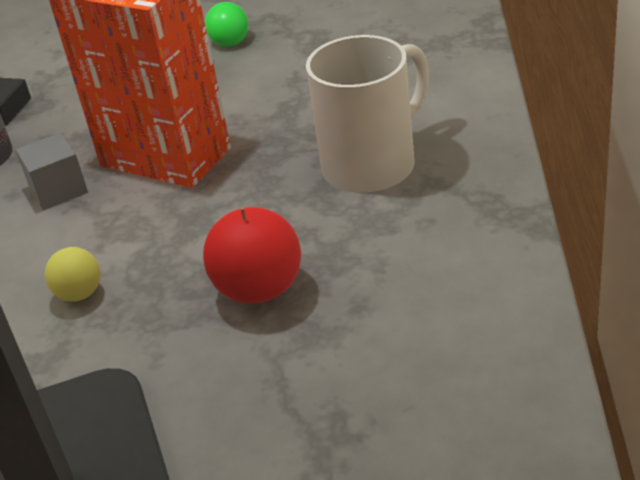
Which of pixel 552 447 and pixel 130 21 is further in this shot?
pixel 130 21

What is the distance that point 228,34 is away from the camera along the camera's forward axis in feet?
3.39

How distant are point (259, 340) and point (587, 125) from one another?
59.46 inches

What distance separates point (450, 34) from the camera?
1.03 meters

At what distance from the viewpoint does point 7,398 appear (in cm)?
52.8

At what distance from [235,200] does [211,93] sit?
9.1cm

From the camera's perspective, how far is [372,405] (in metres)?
0.68

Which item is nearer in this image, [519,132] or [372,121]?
[372,121]

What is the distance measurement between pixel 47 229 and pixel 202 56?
0.614 feet

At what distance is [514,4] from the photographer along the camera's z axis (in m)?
2.52

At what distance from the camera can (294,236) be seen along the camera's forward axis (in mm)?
745

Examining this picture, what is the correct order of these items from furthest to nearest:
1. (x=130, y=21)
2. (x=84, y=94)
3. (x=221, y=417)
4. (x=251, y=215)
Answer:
(x=84, y=94) > (x=130, y=21) > (x=251, y=215) > (x=221, y=417)

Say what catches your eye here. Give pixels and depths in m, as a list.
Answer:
- cube (52,171): 0.868 m

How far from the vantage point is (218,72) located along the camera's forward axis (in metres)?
1.02

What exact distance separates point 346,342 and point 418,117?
274 millimetres

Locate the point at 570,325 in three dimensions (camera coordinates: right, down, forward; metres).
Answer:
(0.166, 0.057, 0.710)

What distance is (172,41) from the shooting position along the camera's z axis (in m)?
0.81

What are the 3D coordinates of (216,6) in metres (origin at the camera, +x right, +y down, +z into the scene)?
(-0.100, -0.227, 1.038)
